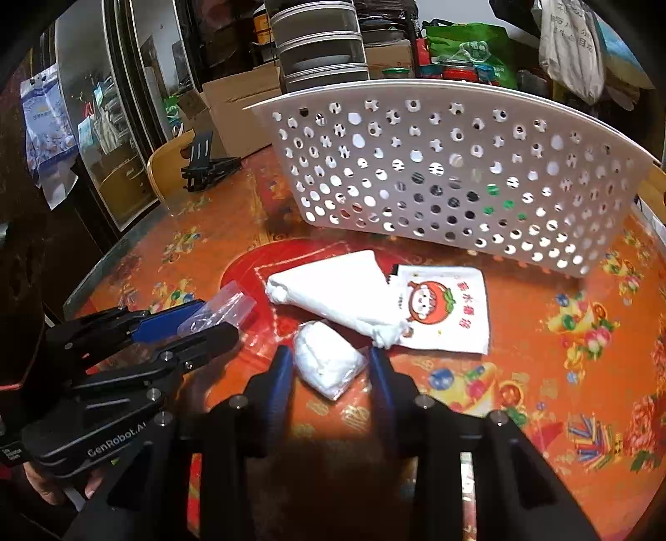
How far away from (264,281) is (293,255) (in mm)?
34

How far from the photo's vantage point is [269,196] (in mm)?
314

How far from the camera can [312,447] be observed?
110mm

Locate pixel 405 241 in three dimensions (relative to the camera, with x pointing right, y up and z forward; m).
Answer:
(0.062, 0.037, 0.202)

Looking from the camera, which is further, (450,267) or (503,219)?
(450,267)

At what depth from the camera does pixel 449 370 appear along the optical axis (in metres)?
0.124

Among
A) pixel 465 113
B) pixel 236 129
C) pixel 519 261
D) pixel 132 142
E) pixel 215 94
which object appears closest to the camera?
pixel 465 113

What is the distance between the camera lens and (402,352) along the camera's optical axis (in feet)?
0.452

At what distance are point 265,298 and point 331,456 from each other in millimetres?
121

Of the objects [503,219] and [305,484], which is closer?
[305,484]

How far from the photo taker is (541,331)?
12.1 cm

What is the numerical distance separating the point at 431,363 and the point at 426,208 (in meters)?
0.097

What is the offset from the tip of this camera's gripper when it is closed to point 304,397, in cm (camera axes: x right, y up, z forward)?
(-1.5, -2.5, 0.1)

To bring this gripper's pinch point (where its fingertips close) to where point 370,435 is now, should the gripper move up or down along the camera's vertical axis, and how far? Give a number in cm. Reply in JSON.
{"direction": "down", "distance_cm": 3.7}

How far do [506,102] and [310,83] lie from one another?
24.60 inches

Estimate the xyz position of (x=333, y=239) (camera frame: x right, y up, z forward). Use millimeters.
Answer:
(3, 40, 221)

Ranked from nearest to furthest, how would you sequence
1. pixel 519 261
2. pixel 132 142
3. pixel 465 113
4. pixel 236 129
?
pixel 465 113, pixel 519 261, pixel 236 129, pixel 132 142

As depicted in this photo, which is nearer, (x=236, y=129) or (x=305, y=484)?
(x=305, y=484)

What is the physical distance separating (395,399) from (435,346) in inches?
2.08

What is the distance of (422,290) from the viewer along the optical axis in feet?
0.498

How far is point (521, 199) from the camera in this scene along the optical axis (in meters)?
0.112

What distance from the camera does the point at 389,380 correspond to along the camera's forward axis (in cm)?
9.6

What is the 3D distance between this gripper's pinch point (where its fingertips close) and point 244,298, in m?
0.072

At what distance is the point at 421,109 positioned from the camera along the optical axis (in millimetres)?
102

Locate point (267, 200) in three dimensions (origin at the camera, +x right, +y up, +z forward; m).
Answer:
(-0.080, 0.109, 0.307)

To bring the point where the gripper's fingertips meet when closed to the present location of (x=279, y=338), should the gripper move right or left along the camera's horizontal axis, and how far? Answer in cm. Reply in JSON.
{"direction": "left", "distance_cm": 3.4}
